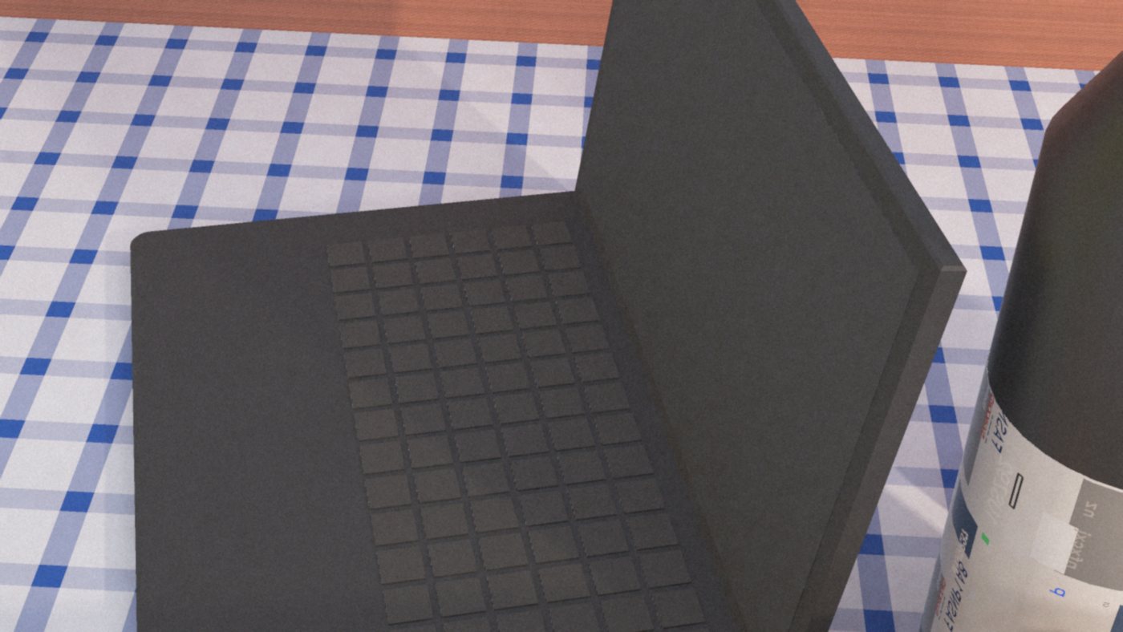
I'd like the distance from the camera to the laptop located at <553, 370>. (Unit: mm) Tell me briefly.
About 700 mm.
Distance from the spot at <997, 291> to the laptop located at <553, 370>, in mm? Tell me briefly.
I get 218 mm.
Is the spot at <407, 338> nearer than 300 mm to the camera or not? Yes or no?
No.
